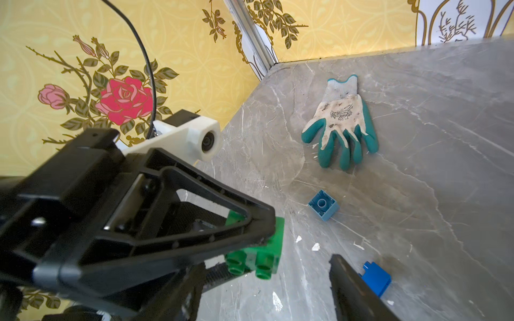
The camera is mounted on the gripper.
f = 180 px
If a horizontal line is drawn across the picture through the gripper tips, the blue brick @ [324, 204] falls above it.
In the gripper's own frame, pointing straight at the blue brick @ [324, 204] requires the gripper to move down.
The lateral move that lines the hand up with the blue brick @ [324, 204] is 9.3 centimeters to the right.
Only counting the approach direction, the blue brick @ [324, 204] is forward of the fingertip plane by 16.3 centimeters.
